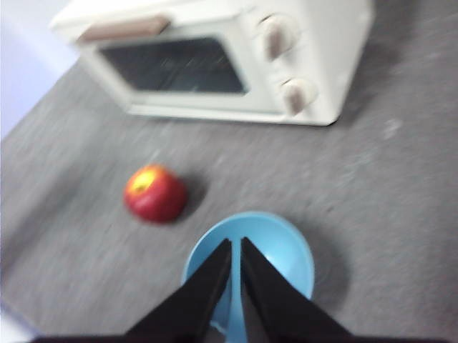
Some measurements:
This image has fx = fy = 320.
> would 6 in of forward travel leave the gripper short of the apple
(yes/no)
yes
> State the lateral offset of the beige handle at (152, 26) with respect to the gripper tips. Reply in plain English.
3.3 in to the left.
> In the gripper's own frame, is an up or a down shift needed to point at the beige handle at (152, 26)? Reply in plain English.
Go up.
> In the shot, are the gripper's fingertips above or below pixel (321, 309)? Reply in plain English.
The gripper's fingertips appear above pixel (321, 309) in the shot.
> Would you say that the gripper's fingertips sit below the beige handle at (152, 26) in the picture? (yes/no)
Yes.
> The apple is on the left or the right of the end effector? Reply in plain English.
For the apple, it's left.
